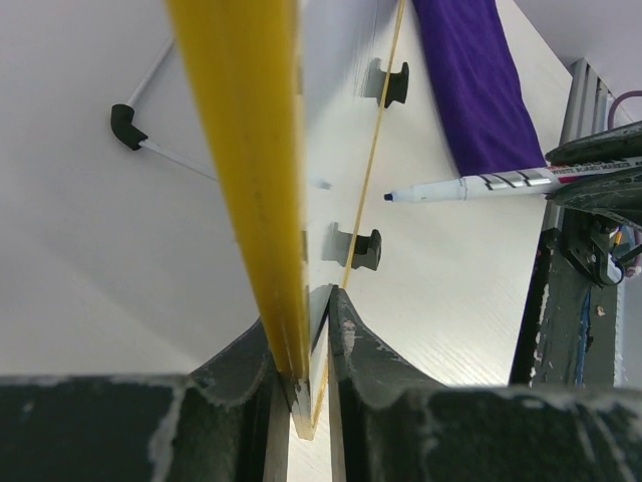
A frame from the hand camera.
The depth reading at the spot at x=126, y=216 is 21.7 cm.
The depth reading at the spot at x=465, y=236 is 36.5 cm.
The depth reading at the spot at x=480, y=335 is 33.6 cm.
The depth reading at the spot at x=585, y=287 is 44.3 cm.
